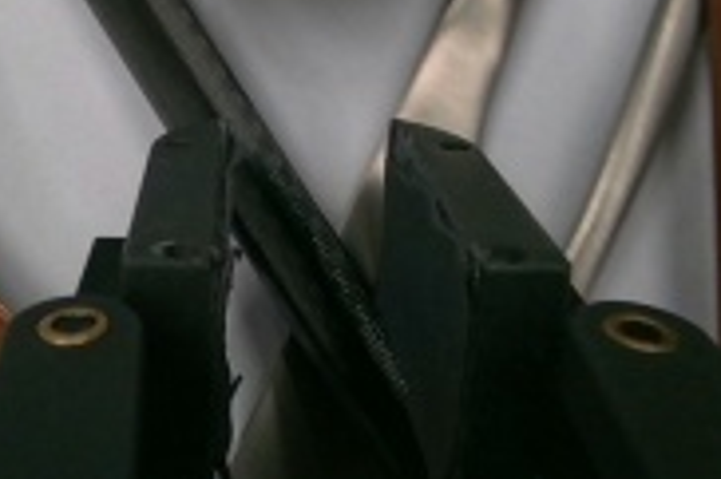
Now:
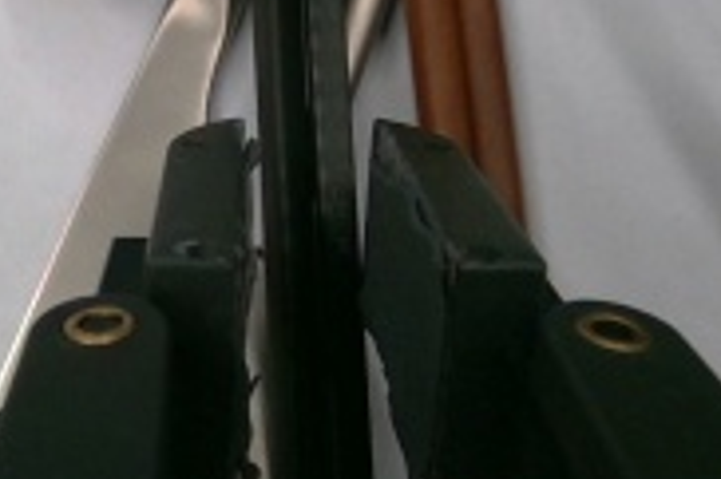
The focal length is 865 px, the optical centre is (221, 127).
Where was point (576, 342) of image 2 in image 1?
on the gripper
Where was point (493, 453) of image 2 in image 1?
on the gripper
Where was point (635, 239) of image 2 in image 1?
out of view
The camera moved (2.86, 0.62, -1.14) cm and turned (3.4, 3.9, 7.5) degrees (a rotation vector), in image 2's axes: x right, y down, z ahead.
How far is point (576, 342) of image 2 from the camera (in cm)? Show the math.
Same point in image 1: it moves with the camera, so can't triangulate
Depth by eye ≈ 6.4 cm
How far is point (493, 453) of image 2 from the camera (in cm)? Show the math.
Same point in image 1: it moves with the camera, so can't triangulate
Depth by eye ≈ 7.0 cm
